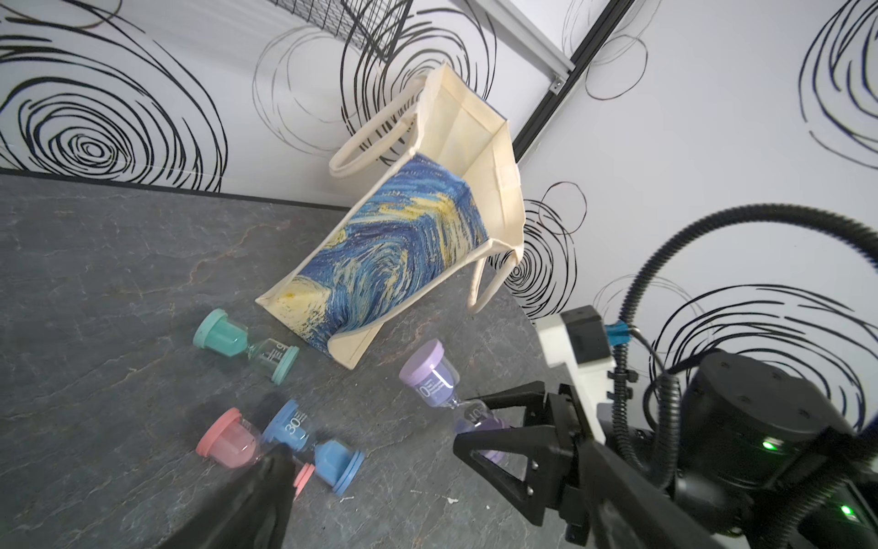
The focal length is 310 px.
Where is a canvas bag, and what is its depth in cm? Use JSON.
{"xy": [455, 161], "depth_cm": 56.4}
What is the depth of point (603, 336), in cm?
21.5
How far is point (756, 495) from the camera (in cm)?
18.9
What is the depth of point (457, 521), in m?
0.38
